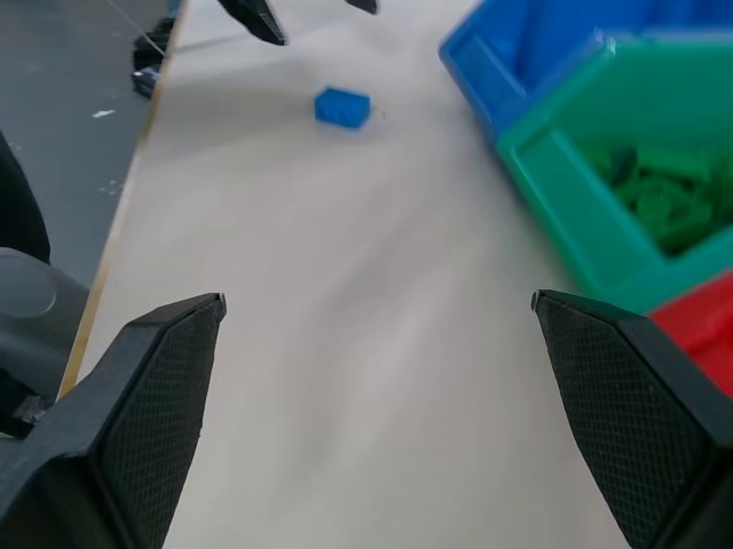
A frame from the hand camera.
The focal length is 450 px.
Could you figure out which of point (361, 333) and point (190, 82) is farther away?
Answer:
Point (190, 82).
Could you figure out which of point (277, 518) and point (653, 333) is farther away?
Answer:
Point (277, 518).
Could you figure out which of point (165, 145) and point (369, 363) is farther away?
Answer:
Point (165, 145).
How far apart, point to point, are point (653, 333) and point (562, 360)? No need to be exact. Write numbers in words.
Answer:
Two centimetres.
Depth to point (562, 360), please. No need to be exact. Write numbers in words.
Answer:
Nine centimetres.
